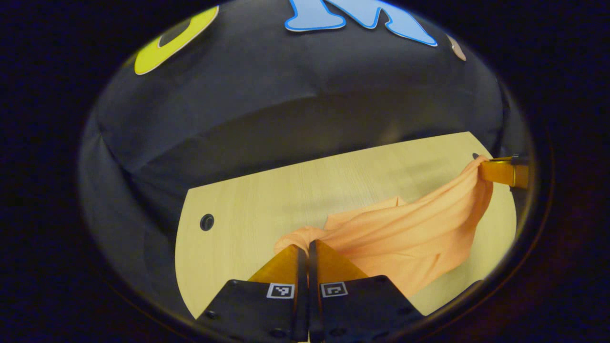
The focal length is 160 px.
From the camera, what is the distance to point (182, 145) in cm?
38.3

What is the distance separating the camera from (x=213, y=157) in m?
0.434

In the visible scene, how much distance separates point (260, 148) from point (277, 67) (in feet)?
0.877

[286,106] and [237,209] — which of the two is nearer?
[286,106]

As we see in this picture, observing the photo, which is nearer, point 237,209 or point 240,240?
point 240,240

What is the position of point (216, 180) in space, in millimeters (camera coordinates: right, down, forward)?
(-331, 27, 504)

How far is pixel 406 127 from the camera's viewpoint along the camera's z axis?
15.89 inches

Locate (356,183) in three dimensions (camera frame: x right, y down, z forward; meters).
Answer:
(0.145, 0.029, 0.412)

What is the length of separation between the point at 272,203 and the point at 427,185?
46.6cm

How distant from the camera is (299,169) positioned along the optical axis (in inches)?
19.34

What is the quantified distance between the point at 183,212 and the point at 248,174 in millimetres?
354

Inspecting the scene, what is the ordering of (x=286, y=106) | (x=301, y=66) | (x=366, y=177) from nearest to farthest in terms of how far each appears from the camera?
(x=301, y=66) < (x=286, y=106) < (x=366, y=177)

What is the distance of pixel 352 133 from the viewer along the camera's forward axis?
1.379 feet

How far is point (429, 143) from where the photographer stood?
17.27 inches

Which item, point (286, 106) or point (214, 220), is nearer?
point (286, 106)

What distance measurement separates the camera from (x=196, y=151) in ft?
1.338

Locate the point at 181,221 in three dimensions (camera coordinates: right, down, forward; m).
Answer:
(-0.494, 0.215, 0.433)

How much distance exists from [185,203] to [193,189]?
0.264ft

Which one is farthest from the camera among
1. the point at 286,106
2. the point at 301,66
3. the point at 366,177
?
the point at 366,177

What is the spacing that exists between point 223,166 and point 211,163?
0.044m

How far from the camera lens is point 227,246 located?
35.2 cm

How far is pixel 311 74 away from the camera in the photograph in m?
0.294

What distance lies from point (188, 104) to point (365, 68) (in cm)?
49.5
